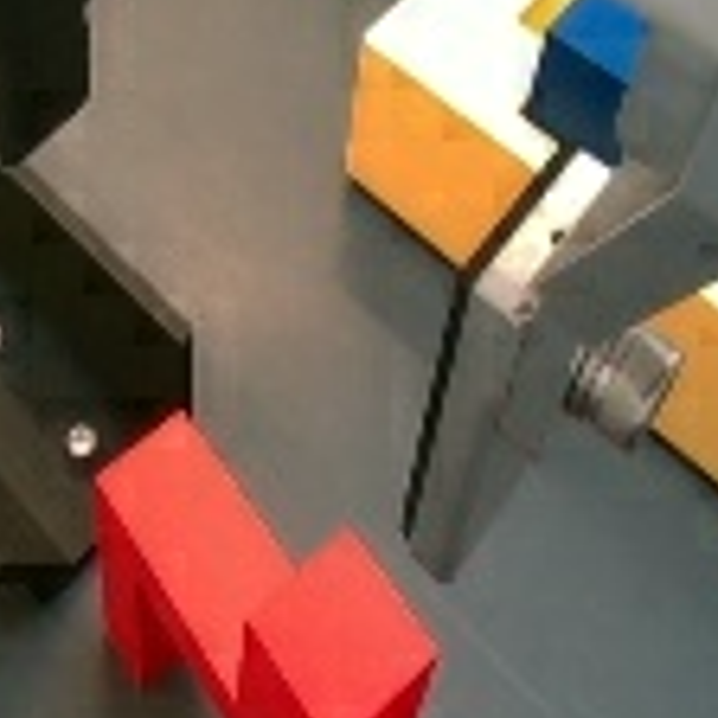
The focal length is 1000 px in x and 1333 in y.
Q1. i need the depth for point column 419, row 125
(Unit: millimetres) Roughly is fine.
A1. 392 mm.

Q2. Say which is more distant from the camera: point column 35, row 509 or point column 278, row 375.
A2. Point column 278, row 375.

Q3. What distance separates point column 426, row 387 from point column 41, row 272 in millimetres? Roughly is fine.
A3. 145 mm.

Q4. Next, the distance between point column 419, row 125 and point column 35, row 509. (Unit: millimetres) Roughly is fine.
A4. 179 mm.

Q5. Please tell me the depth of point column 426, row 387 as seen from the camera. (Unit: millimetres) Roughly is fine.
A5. 383 mm.

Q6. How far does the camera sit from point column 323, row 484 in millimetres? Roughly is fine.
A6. 355 mm.

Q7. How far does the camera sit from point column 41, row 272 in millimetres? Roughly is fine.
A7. 354 mm.

